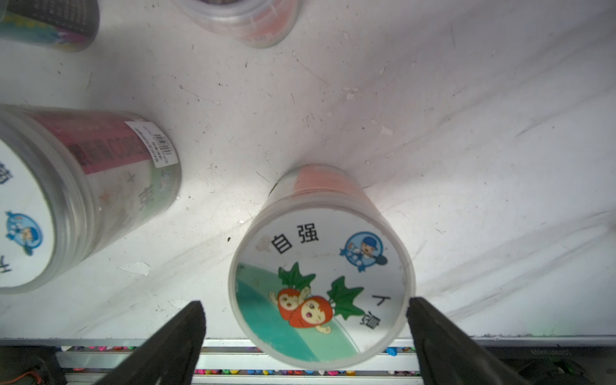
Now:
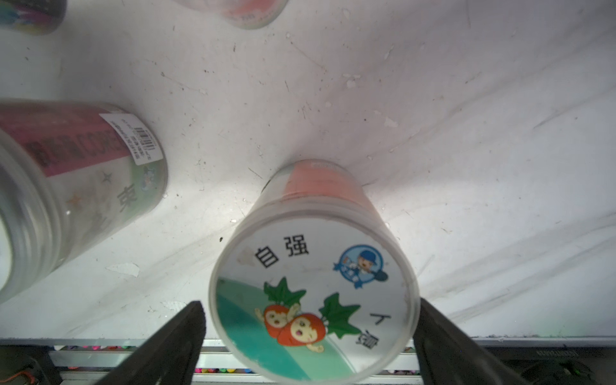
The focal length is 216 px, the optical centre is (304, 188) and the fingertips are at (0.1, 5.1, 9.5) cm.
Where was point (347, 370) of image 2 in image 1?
[352, 350]
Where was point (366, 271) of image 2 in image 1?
[368, 255]
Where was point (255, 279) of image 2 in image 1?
[271, 264]
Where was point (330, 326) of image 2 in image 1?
[337, 308]
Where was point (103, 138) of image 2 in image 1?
[129, 142]
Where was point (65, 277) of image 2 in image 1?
[78, 276]
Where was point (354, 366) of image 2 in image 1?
[358, 346]
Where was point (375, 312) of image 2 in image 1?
[377, 294]
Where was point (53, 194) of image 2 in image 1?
[89, 189]
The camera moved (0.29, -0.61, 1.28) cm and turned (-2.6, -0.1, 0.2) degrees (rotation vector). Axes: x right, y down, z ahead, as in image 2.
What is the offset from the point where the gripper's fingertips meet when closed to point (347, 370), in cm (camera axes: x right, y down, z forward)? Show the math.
Same point in image 1: (352, 350)
Lens distortion: small
With the camera's turn undone = (352, 350) rotated by (2.6, 0.1, -0.2) degrees = (351, 335)
Shift in y = 335 − 370 = -35 px
Pixels from centre = 335 − 188 = 147 px
Depth = (focal length × move down − pixels from centre × move ahead) / shift = (216 × (-0.61) − 147 × 1.28) / (-35) = (-131.76 − 188.16) / (-35) = -319.92 / (-35) = 9.1 cm
Right of the camera ≈ 1.8 cm
Down from the camera ≈ 7.2 cm
Offset = (right, down, depth) − fingertips = (1.8, 7.2, 9.1) − (0.1, 5.1, 9.5) = (1.7, 2.1, -0.4) cm
Between the fingers? maybe
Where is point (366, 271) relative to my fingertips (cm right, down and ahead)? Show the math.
Same point in image 1: (368, 255)
Lens distortion: small
With the camera's turn undone = (368, 255) rotated by (2.6, 0.1, -0.2) degrees = (368, 244)
Shift in y = 244 − 271 = -27 px
Pixels from centre = 244 − 188 = 56 px
Depth = (focal length × move down − pixels from centre × move ahead) / shift = (216 × (-0.61) − 56 × 1.28) / (-27) = (-131.76 − 71.68) / (-27) = -203.44 / (-27) = 7.5 cm
Right of the camera ≈ 2.2 cm
Down from the camera ≈ 2.7 cm
Offset = (right, down, depth) − fingertips = (2.2, 2.7, 7.5) − (0.1, 5.1, 9.5) = (2.1, -2.4, -2.0) cm
Between the fingers? no
